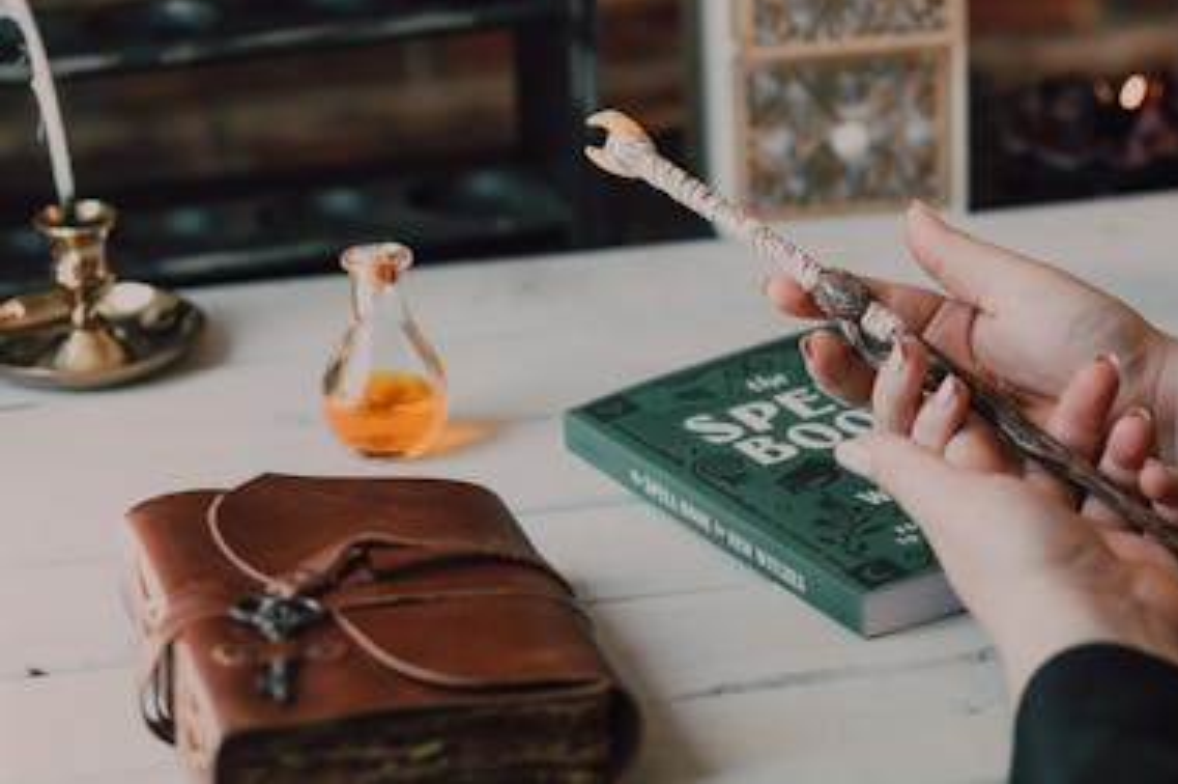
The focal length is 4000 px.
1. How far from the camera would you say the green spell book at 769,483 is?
Approximately 1.72 meters
